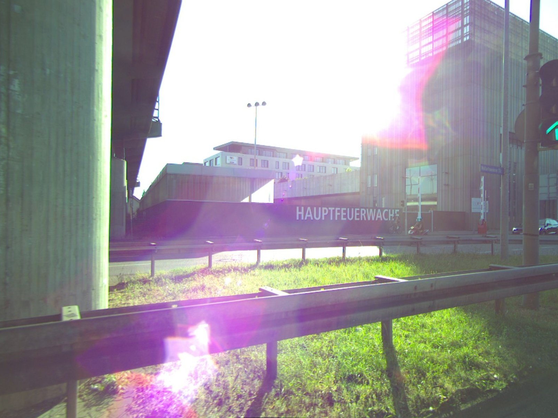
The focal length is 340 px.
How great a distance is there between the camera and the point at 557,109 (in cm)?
451

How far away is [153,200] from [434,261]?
90.7 feet

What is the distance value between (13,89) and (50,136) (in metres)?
0.34

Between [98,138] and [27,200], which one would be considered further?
[98,138]

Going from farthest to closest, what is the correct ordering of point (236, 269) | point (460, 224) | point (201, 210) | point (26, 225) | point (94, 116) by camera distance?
point (460, 224)
point (201, 210)
point (236, 269)
point (94, 116)
point (26, 225)

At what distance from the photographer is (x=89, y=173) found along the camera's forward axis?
272 centimetres

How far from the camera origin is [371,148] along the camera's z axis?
53.4 meters

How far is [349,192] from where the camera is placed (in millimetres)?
61077

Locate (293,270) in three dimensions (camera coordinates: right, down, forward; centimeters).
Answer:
(34, 136, 782)

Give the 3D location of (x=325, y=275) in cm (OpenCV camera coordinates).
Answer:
(94, 130, 703)

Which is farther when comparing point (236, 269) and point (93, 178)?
point (236, 269)

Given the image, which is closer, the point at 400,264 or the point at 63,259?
the point at 63,259

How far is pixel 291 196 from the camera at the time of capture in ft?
256

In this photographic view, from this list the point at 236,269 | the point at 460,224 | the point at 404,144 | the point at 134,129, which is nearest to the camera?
the point at 236,269

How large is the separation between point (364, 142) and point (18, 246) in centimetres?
5550

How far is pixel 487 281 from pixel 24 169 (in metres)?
4.26

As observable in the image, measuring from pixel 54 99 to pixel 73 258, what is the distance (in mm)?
1124

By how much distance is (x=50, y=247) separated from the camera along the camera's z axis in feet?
7.98

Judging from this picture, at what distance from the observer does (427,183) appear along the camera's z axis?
5046cm

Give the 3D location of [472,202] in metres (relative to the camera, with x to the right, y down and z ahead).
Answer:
(22.84, -0.69, 40.95)

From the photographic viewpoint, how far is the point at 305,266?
8107 millimetres

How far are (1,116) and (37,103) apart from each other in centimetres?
23

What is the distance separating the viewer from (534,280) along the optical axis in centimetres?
428
